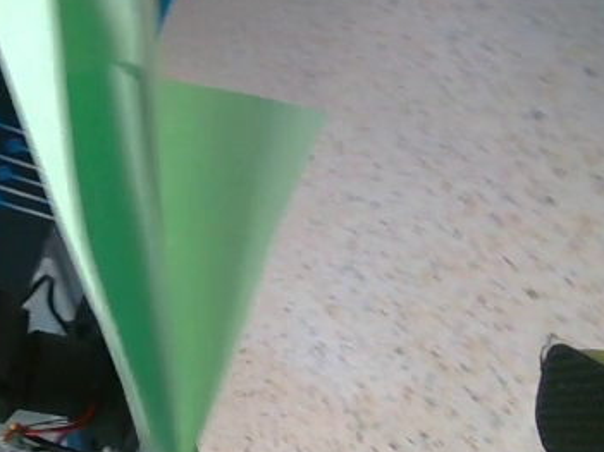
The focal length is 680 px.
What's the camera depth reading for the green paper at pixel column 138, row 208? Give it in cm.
14.3 centimetres.
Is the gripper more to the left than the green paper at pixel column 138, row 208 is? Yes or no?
No.
